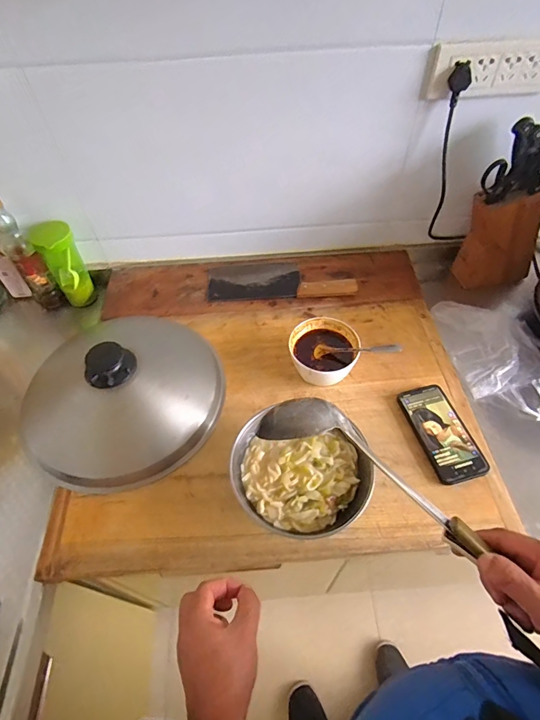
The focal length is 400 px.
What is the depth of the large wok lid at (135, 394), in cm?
64.1
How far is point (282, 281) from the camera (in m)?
0.797
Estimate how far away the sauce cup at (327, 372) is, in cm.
67.3
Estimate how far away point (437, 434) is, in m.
0.602
